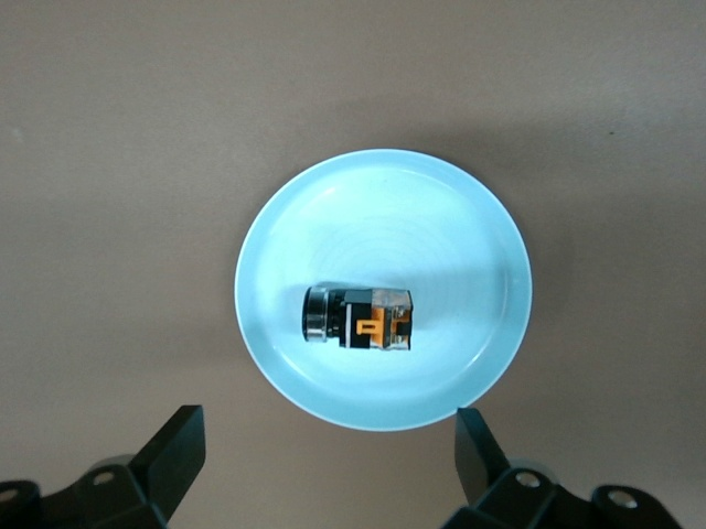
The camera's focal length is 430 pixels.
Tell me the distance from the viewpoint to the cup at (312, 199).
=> I can't find the cup in this picture.
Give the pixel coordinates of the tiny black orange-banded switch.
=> (361, 319)
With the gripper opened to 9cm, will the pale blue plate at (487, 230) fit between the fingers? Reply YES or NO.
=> NO
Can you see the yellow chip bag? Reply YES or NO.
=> NO
